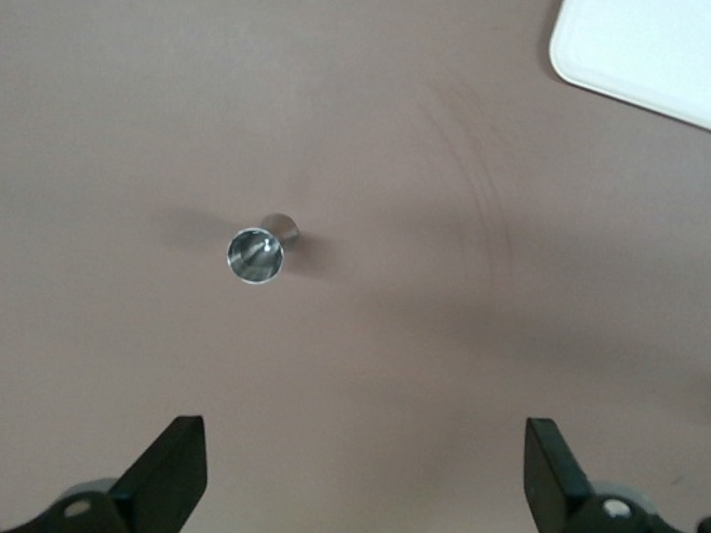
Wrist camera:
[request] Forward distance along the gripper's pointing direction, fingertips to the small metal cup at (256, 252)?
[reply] 30.8 centimeters
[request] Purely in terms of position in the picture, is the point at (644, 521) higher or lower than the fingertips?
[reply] Lower
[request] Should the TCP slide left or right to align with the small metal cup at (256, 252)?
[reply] Left
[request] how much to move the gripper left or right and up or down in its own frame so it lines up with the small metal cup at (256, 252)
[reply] Left 11.3 centimeters, up 2.9 centimeters
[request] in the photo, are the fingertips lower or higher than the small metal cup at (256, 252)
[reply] Lower
